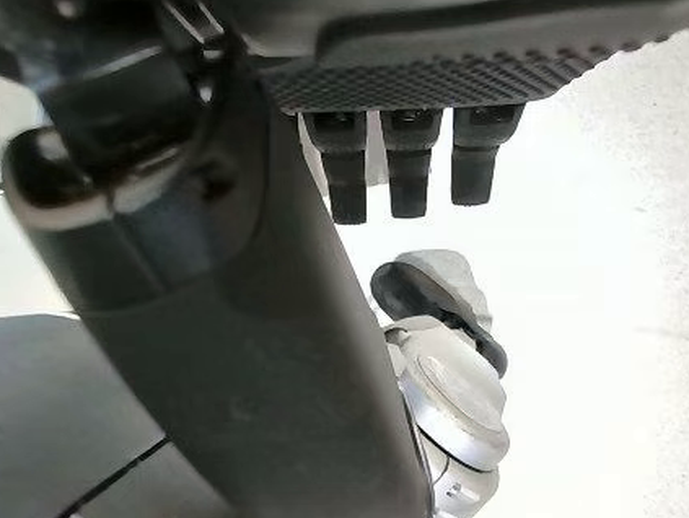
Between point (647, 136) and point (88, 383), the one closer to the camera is point (88, 383).
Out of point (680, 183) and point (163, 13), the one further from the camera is point (680, 183).
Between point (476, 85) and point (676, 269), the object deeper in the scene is point (676, 269).
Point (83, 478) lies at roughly 7.9 cm from the camera.
